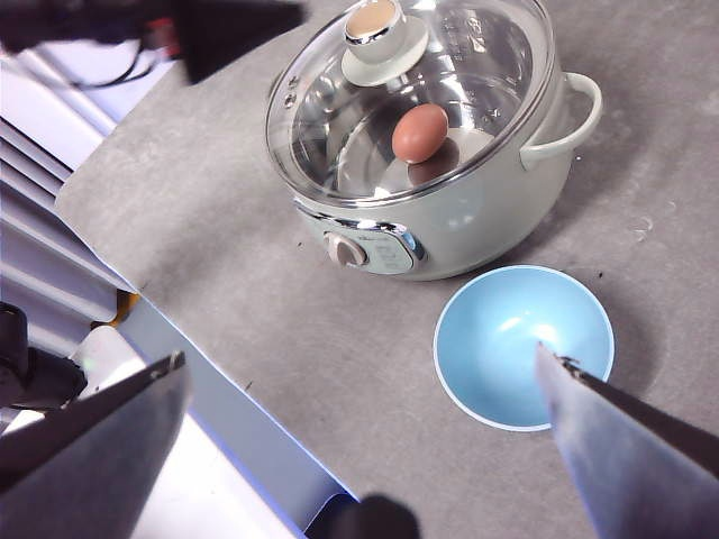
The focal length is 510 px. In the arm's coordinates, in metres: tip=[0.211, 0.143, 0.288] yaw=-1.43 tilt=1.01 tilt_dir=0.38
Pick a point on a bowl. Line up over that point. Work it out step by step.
Bowl: pixel (515, 308)
Going straight down, the gripper lands at: (503, 520)
Offset right in the picture ≈ 0.034 m
Offset up in the picture ≈ 0.144 m
Picture right, in the arm's axes = (cos(yaw), sin(yaw)) = (cos(-1.43), sin(-1.43)) = (0.140, -0.990)
Picture up, in the arm's axes = (-sin(yaw), cos(yaw)) = (0.990, 0.140)
Move = offset right × picture right + offset up × picture up = 0.034 × (0.140, -0.990) + 0.144 × (0.990, 0.140) = (0.147, -0.014) m
Target = tip + move = (0.211, 0.143) + (0.147, -0.014) = (0.358, 0.129) m
Distance to move = √(0.147² + (-0.014)²) = 0.148 m
Lined up before the move (within 0.02 m)? 0.148 ≥ 0.02, so no
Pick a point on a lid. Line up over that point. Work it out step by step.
Lid: pixel (483, 66)
Going straight down, the gripper lands at: (503, 520)
Offset right in the picture ≈ 0.045 m (measured in the arm's xy plane; from this camera angle, the point appears left of the landing spot)
Offset up in the picture ≈ 0.350 m
Picture right, in the arm's axes = (cos(yaw), sin(yaw)) = (cos(-1.43), sin(-1.43)) = (0.140, -0.990)
Picture up, in the arm's axes = (-sin(yaw), cos(yaw)) = (0.990, 0.140)
Move = offset right × picture right + offset up × picture up = 0.045 × (0.140, -0.990) + 0.350 × (0.990, 0.140) = (0.353, 0.004) m
Target = tip + move = (0.211, 0.143) + (0.353, 0.004) = (0.564, 0.147) m
Distance to move = √(0.353² + 0.004²) = 0.353 m
Lined up before the move (within 0.02 m)? 0.353 ≥ 0.02, so no
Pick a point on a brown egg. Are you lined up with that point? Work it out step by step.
Brown egg: pixel (420, 131)
Going straight down, the gripper lands at: (503, 520)
Offset right in the picture ≈ -0.017 m
Offset up in the picture ≈ 0.292 m
Picture right, in the arm's axes = (cos(yaw), sin(yaw)) = (cos(-1.43), sin(-1.43)) = (0.140, -0.990)
Picture up, in the arm's axes = (-sin(yaw), cos(yaw)) = (0.990, 0.140)
Move = offset right × picture right + offset up × picture up = -0.017 × (0.140, -0.990) + 0.292 × (0.990, 0.140) = (0.287, 0.058) m
Target = tip + move = (0.211, 0.143) + (0.287, 0.058) = (0.498, 0.201) m
Distance to move = √(0.287² + 0.058²) = 0.293 m
Lined up (within 0.02 m)? 0.293 ≥ 0.02, so no
